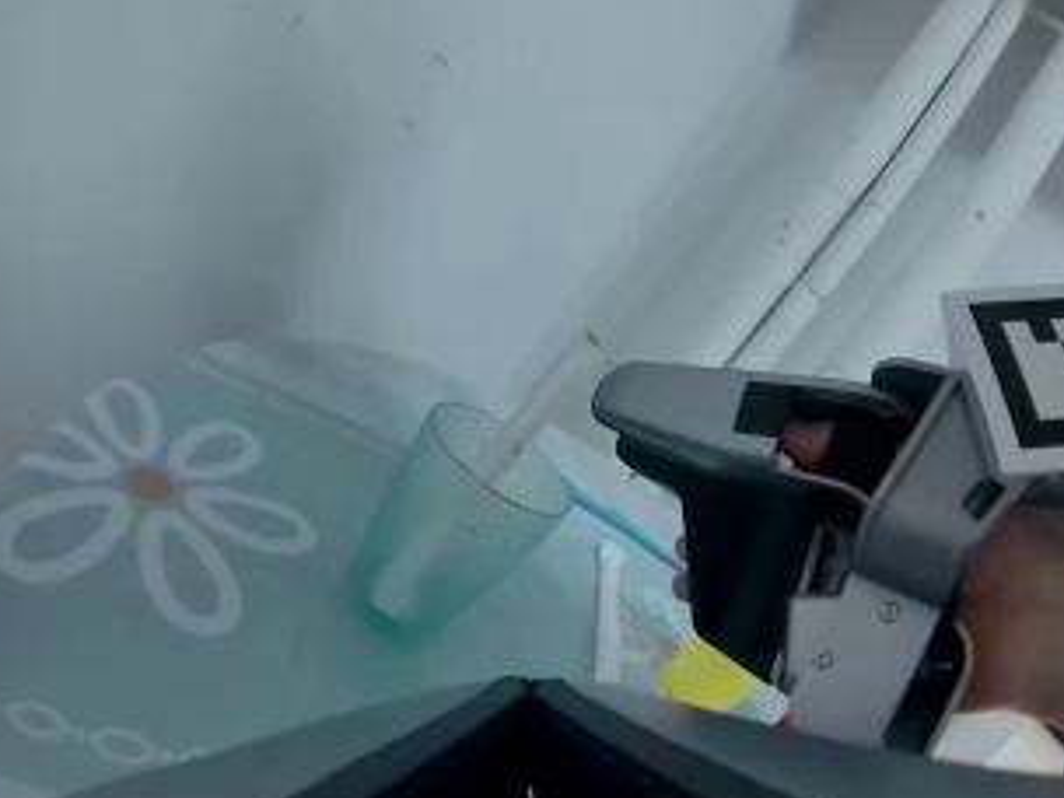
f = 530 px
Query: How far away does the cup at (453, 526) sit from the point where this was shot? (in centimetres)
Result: 20.9 centimetres
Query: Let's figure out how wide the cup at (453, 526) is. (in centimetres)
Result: 6.4 centimetres
